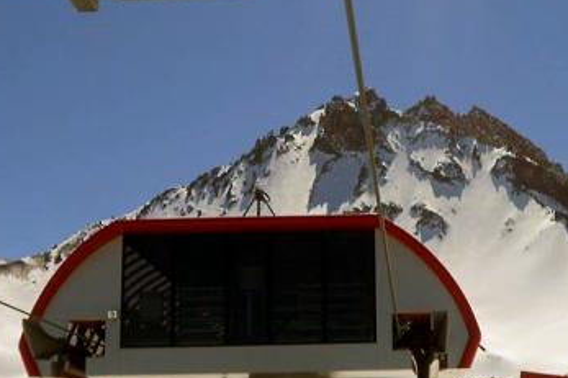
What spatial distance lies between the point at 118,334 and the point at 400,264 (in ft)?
21.5

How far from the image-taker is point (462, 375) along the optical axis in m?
22.8

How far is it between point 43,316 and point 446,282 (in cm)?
934

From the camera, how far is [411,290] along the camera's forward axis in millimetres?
21119

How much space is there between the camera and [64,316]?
21.6 meters

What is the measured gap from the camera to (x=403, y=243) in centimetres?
2112

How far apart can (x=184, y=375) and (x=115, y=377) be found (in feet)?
5.40

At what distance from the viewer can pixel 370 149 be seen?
691 centimetres

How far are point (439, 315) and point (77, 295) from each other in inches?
330

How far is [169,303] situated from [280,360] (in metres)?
2.85

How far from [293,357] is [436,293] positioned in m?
3.59

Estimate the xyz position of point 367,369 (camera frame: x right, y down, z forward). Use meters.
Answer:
(1.83, 3.96, 20.28)

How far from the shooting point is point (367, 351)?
2035 centimetres

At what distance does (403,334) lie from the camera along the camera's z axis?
20641 millimetres

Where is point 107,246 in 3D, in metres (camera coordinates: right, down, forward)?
(-4.08, 1.33, 21.74)

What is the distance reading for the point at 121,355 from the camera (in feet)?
68.2

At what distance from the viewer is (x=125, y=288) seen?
845 inches

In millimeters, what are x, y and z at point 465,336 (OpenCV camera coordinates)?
(4193, 3399, 21249)
